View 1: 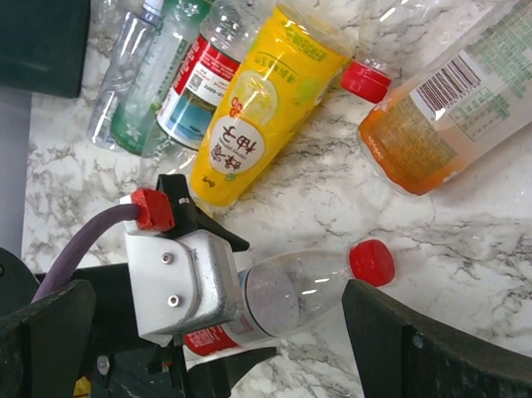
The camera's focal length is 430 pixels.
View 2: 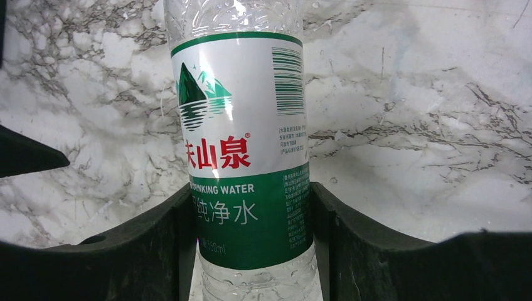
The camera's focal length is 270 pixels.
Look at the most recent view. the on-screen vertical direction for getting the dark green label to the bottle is up
